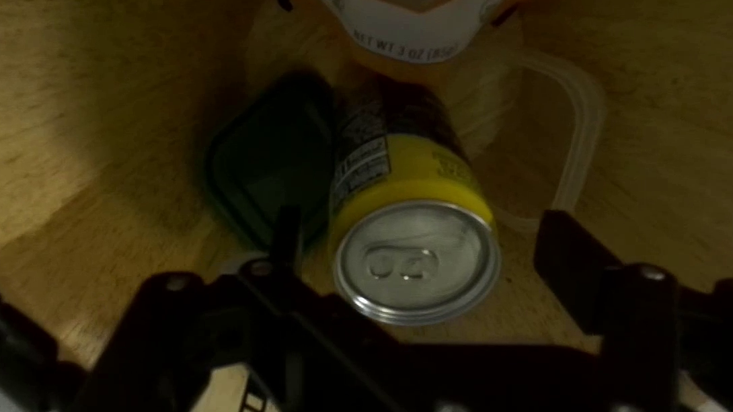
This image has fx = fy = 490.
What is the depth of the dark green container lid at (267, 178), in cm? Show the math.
Real size ≈ 9.4 cm
Edge pixels: (261, 250), (276, 80)
Size in pixels = √((276 - 261)² + (250 - 80)²) = 171 px
Depth = focal length · real size / size in pixels = 490 · 9.4 / 171 = 26.9 cm
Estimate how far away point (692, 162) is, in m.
0.198
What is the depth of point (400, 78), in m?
0.215
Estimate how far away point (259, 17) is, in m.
0.263
